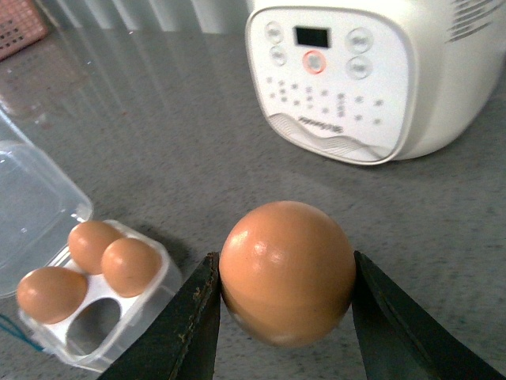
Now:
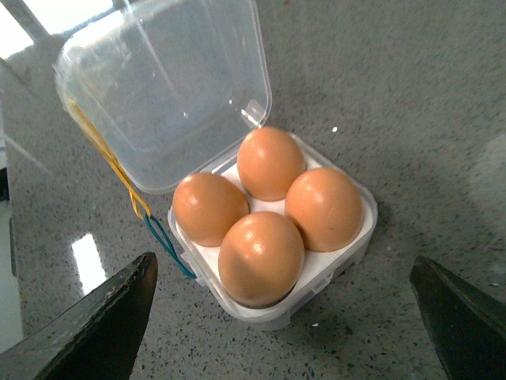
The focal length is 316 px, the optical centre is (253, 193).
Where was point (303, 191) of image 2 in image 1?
[109, 259]
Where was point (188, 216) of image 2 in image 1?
[31, 304]
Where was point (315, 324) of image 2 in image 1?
hidden
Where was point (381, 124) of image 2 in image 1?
[190, 192]
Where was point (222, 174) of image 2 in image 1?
[64, 265]
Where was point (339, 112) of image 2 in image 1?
[162, 191]
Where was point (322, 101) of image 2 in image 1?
[151, 185]
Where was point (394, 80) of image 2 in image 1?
[199, 157]
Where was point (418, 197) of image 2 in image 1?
[214, 236]
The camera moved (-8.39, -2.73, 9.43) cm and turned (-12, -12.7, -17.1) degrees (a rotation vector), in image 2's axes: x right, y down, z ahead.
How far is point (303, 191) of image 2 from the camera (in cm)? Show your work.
In image 1: (109, 259)
Lens distortion: small
Corrected for the turn = (109, 259) rotated by (12, 12.7, 17.1) degrees = (185, 159)
Disparity in x = 185 − 303 = -118 px
Pixels from centre = 185 − 253 = -68 px
Depth = (focal length × move right − pixels from centre × move ahead) / disparity = (316 × (-8.39) − (-68) × 9.43) / (-118) = (-2651.24 − (-641.24)) / (-118) = -2010 / (-118) = 17.0 cm
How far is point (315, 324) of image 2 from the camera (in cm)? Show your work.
In image 1: hidden, so can't triangulate
Depth ≈ 18.3 cm
